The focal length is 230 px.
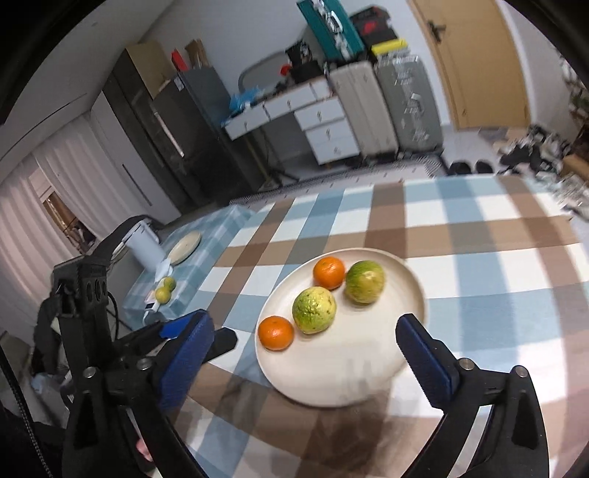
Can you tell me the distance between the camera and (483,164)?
1.032 meters

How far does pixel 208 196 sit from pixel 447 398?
272.3cm

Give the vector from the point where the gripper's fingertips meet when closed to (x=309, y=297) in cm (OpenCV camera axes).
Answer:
(0.3, 1.0, 11.0)

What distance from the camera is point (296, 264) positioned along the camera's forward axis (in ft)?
1.209

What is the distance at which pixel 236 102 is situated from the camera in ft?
5.399

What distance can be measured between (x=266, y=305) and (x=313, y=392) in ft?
0.435

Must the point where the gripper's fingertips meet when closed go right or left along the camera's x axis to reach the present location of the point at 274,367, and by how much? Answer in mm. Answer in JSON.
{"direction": "left", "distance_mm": 35}

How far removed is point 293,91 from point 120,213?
9.993 feet

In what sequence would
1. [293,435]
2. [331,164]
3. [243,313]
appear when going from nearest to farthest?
[293,435], [243,313], [331,164]

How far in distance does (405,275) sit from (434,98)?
1574 mm

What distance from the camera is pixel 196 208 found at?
2642 mm

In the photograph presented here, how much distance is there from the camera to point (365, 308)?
0.826ft

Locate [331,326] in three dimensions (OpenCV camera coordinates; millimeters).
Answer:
(31, 85, 254)

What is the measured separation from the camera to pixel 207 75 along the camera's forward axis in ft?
5.076

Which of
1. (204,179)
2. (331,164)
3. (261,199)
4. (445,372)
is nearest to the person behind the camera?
(445,372)

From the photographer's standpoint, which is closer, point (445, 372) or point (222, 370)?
point (445, 372)

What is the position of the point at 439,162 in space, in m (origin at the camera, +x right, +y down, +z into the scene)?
(0.929, -0.631, 1.267)

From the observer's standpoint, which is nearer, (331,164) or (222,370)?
(222,370)

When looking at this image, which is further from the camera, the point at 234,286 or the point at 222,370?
the point at 234,286

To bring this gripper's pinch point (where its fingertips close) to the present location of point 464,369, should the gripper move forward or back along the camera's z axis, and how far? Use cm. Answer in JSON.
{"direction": "back", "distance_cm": 6.9}

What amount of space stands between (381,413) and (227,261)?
414mm

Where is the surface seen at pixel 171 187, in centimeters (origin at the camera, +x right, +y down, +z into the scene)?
(-173.8, -86.5, 248.2)

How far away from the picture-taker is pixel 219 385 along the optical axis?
25.1 cm

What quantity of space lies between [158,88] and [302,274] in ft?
8.489

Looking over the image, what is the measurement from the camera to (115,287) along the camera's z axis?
918 mm

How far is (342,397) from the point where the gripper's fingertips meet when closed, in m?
0.112

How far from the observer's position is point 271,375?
0.213 m
